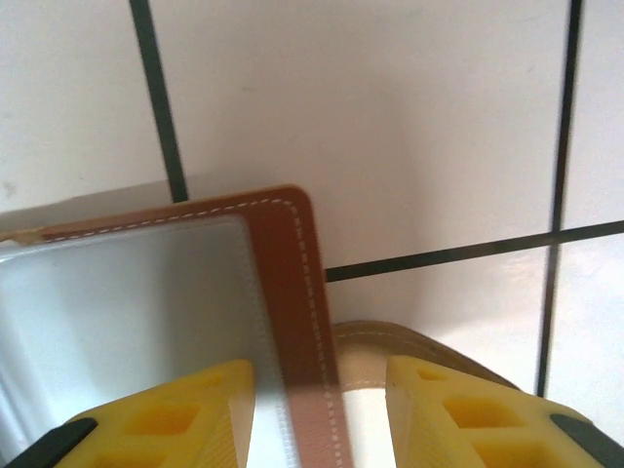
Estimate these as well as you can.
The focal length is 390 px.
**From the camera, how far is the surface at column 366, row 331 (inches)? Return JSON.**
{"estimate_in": 4.2}

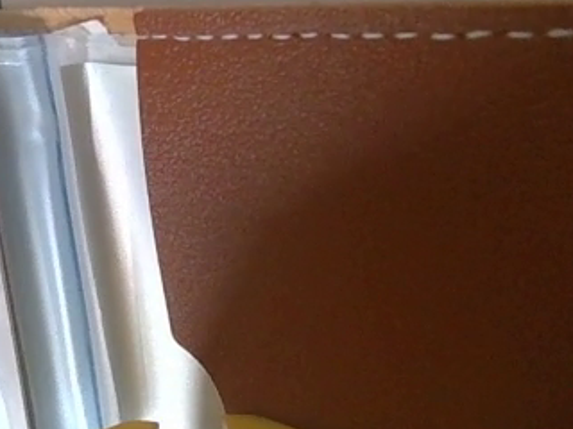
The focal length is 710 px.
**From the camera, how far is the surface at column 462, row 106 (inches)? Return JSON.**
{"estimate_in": 2.5}

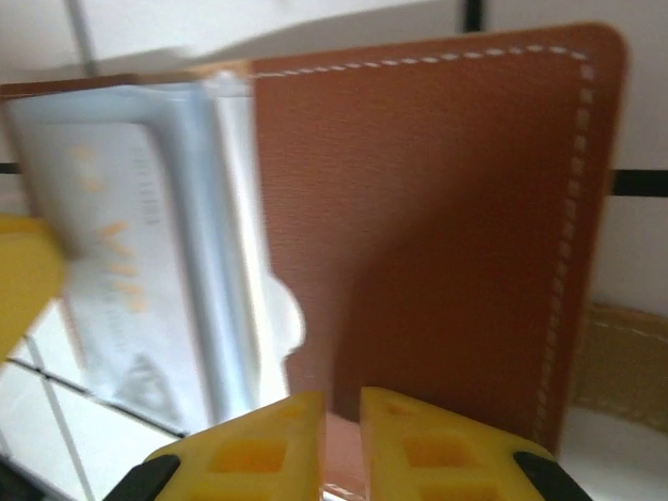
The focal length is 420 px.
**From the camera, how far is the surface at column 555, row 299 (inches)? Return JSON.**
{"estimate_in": 2.5}

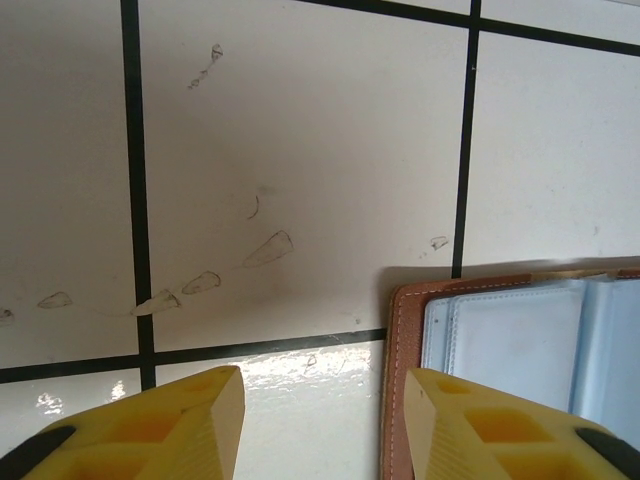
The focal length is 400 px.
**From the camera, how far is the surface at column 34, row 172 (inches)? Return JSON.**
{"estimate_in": 3.7}

